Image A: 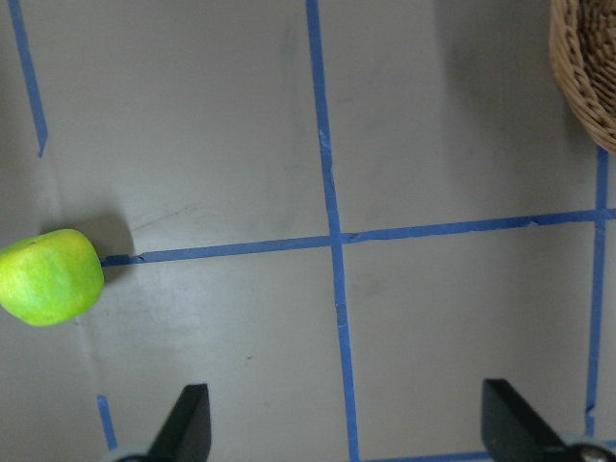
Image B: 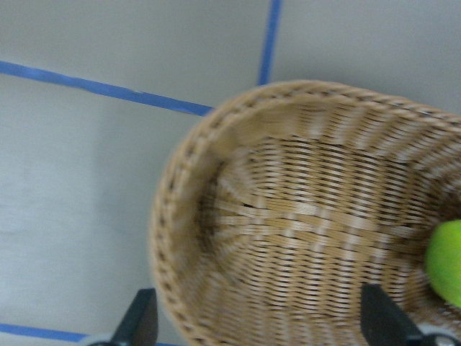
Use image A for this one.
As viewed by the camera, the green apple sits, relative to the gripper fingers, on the left.
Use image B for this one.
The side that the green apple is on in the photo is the right.
